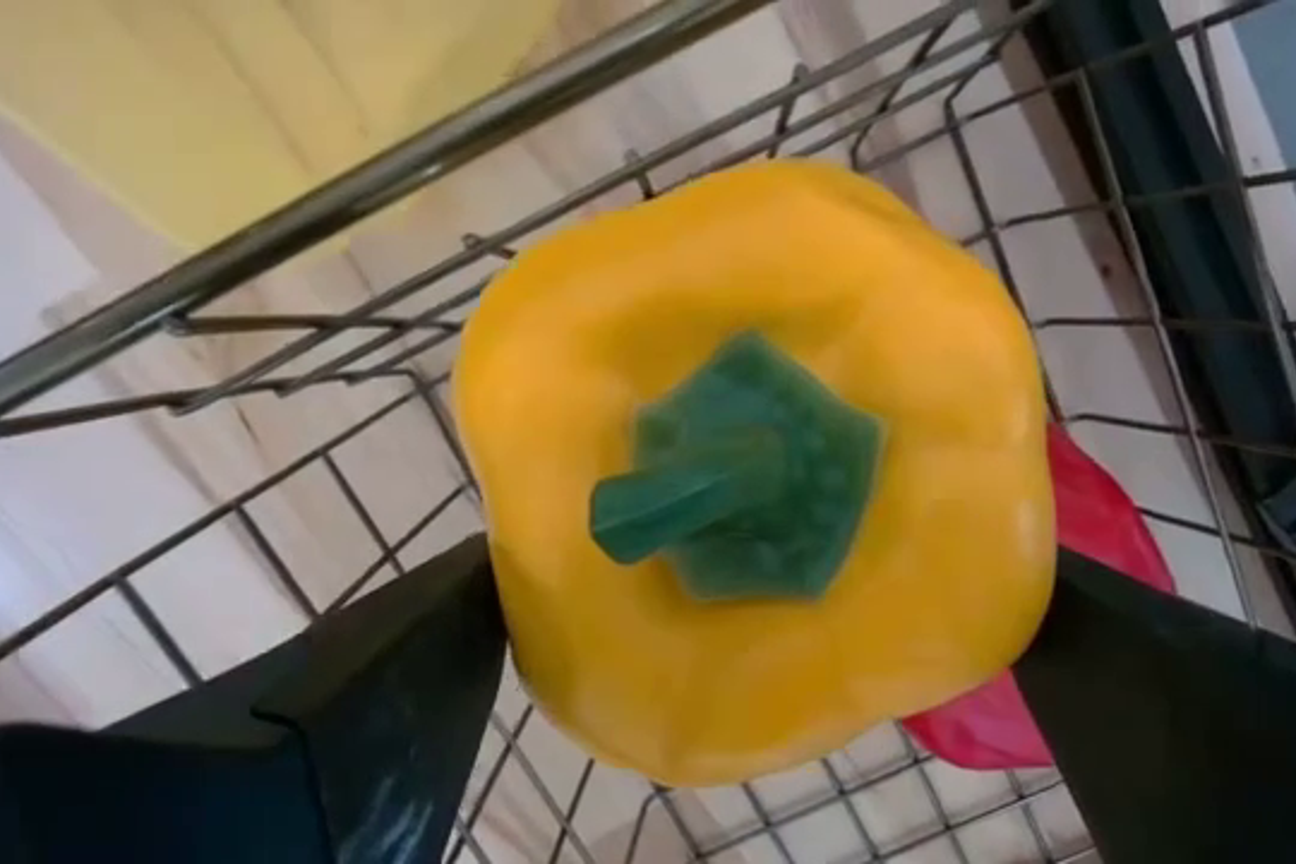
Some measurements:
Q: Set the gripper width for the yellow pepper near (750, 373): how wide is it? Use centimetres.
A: 6.1 centimetres
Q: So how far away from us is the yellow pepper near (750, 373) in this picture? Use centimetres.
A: 8.0 centimetres
